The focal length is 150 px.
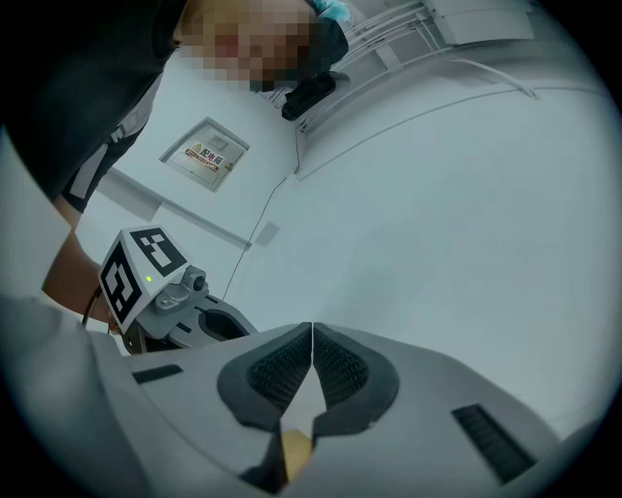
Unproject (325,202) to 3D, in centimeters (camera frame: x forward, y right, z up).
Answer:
(75.0, 5.9, 24.0)

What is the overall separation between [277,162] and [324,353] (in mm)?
1414

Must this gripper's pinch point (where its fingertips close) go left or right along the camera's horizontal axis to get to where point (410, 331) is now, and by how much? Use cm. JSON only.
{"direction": "right", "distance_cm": 23.3}

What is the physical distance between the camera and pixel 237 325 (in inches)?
6.26

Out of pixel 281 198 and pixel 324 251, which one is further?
pixel 281 198

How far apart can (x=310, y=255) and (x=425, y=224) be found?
452mm

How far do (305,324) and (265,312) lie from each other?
2.267 ft

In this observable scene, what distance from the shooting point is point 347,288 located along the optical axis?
451mm

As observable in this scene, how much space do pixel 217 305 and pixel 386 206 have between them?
53.8 centimetres

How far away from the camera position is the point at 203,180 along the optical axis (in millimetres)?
801

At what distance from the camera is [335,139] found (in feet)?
3.35

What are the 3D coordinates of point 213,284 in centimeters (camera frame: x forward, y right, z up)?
(79.0, -62.1, -22.3)

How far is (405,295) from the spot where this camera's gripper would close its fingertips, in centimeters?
32.9

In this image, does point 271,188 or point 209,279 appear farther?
point 271,188

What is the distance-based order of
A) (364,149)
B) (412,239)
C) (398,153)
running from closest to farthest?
(412,239) → (398,153) → (364,149)

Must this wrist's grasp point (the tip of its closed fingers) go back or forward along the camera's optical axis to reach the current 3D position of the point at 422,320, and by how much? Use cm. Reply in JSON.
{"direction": "forward", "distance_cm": 16.6}

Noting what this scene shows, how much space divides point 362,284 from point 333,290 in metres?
0.11

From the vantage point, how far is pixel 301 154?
138.5 centimetres

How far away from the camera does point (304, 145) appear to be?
1442mm

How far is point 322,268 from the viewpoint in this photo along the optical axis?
563 millimetres

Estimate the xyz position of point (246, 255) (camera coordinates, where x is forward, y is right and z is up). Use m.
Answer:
(0.946, -0.460, -0.047)

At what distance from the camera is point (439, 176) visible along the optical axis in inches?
14.26

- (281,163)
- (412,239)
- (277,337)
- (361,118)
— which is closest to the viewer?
(277,337)

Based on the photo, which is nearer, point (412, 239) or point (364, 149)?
point (412, 239)

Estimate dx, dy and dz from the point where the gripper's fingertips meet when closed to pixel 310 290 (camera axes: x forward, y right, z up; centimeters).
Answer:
(45.0, -0.6, -11.0)

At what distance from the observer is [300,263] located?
0.67 m

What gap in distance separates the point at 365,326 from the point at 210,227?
99.2 cm
